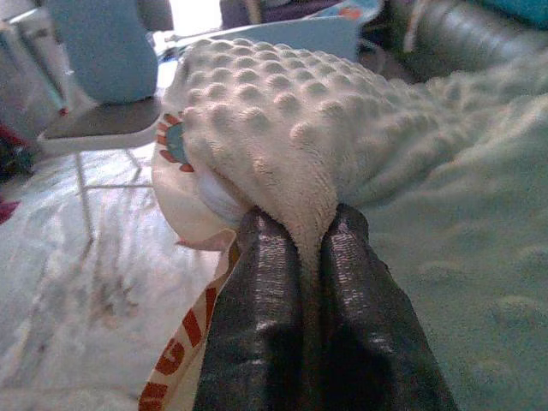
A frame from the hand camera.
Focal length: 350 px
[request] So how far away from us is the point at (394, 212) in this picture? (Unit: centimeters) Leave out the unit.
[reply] 10.8
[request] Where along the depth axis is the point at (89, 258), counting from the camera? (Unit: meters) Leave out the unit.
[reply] 1.184
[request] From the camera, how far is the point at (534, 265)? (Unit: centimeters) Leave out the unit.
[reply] 8.8
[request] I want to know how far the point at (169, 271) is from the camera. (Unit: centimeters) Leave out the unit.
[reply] 109.3
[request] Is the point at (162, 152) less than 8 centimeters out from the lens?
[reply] No.
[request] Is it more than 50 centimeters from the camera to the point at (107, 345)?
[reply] Yes.
